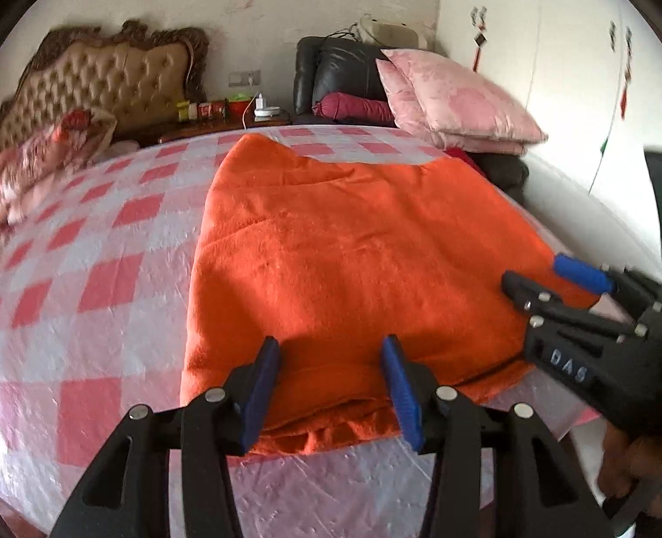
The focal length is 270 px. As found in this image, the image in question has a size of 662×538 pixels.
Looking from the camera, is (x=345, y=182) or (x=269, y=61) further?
(x=269, y=61)

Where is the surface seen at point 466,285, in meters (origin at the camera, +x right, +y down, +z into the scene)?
(0.081, 0.009, 0.147)

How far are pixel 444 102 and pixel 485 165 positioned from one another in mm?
301

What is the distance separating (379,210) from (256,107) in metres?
1.195

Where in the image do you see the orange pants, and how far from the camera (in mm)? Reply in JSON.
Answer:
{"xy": [355, 252], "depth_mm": 160}

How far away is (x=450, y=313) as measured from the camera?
0.130 meters

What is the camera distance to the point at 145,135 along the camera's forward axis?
107.5 cm

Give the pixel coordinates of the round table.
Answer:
(92, 296)

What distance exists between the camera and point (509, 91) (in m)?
0.787

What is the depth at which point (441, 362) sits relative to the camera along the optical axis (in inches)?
4.44

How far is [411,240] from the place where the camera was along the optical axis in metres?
0.173

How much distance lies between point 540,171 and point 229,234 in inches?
43.99

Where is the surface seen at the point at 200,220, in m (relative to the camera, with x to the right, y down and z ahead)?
(-0.116, -0.044, 0.218)

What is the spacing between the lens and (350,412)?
97mm

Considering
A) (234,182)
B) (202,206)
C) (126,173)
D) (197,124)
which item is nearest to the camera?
(234,182)

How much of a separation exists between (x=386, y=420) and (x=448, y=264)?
0.343 ft

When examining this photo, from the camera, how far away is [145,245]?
0.190 metres

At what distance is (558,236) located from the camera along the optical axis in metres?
0.732

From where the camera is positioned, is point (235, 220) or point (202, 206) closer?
point (235, 220)
